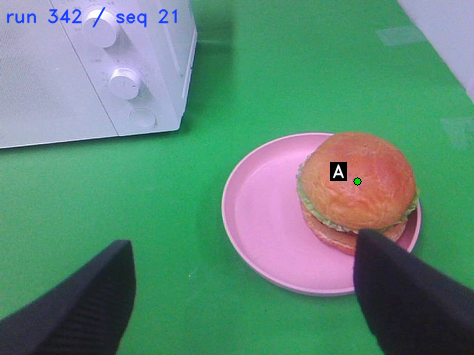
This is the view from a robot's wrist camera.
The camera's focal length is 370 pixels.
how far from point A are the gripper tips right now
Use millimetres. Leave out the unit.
226
